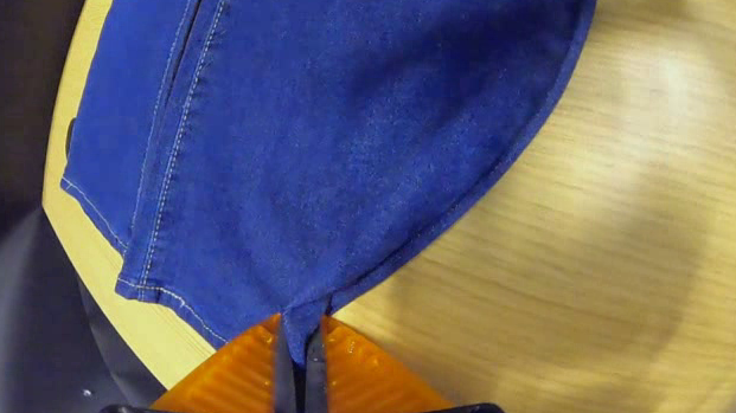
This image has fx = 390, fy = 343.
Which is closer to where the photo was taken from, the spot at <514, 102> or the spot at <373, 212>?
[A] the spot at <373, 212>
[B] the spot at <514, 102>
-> [B] the spot at <514, 102>
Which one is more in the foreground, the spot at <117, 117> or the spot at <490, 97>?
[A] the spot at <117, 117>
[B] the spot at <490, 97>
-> [B] the spot at <490, 97>
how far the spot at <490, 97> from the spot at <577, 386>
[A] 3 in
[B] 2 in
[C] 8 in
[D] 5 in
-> [D] 5 in
